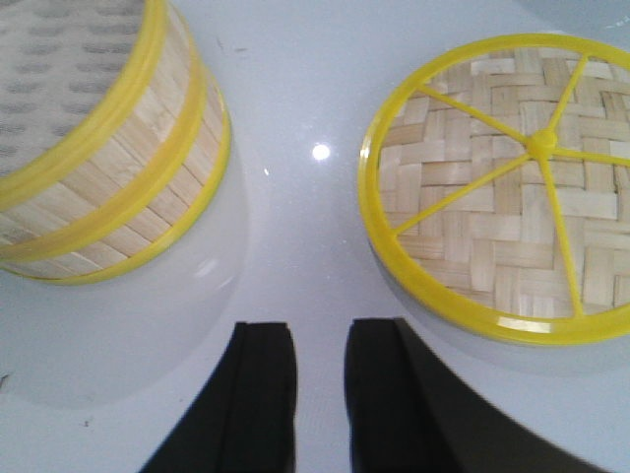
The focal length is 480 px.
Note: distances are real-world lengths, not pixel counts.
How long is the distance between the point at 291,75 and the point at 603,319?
0.28 meters

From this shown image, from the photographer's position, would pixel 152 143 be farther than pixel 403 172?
No

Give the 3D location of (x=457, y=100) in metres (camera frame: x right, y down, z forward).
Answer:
(0.098, -0.084, 0.328)

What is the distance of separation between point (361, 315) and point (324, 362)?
38 mm

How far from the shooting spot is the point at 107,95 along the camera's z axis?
25.3cm

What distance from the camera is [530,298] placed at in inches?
10.93

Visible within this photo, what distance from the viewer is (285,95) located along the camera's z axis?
392mm

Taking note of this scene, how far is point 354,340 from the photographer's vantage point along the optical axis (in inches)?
4.30

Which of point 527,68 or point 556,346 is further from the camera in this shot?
point 527,68

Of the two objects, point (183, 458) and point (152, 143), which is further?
point (152, 143)

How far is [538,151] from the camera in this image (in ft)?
0.95

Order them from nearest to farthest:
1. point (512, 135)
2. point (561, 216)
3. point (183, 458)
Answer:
point (183, 458) < point (561, 216) < point (512, 135)

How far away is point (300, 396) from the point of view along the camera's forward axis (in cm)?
30.3

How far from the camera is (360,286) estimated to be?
32.2cm

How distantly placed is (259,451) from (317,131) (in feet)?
1.04

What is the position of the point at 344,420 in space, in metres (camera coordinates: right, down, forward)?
(0.020, 0.117, 0.293)

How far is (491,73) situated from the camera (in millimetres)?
334

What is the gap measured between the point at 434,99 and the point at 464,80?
24 millimetres

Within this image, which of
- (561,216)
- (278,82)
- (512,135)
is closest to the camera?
(561,216)

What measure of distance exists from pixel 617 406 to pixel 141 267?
0.31m

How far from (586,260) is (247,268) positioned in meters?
0.21

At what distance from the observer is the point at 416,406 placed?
8.6 cm

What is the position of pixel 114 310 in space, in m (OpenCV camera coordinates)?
(-0.139, 0.061, 0.346)
